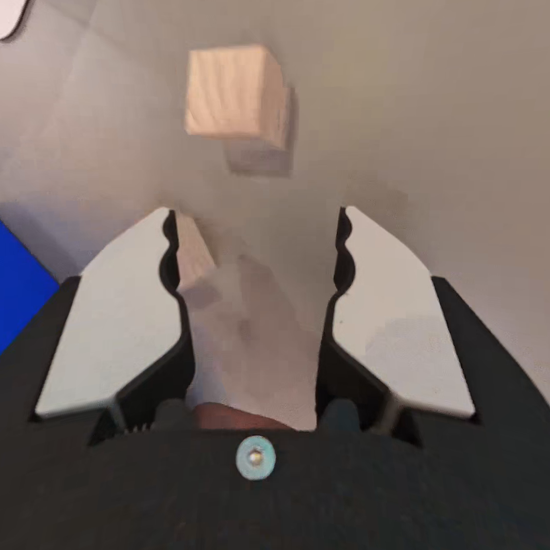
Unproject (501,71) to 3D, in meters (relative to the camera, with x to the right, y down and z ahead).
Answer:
(0.099, -0.090, 0.136)

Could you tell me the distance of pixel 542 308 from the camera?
152mm

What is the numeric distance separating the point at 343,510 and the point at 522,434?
1.40 inches

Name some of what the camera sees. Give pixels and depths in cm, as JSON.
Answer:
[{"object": "grey table", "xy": [460, 55], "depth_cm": 13.9}]

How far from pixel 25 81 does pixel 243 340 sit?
0.266m

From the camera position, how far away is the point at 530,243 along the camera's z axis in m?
0.148

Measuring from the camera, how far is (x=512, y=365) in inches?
2.84

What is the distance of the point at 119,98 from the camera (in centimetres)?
20.5

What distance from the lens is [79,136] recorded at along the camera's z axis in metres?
0.223

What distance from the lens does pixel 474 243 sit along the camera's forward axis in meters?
0.155

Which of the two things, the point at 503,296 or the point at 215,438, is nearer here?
the point at 215,438

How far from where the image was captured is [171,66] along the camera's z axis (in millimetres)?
187

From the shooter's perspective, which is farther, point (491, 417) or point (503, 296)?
point (503, 296)

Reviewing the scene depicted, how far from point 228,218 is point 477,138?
0.134 metres

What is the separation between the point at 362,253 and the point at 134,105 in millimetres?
193

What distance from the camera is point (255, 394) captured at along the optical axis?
0.696 feet

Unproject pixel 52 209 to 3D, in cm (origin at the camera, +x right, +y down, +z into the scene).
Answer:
(-17.9, -5.4, 24.5)
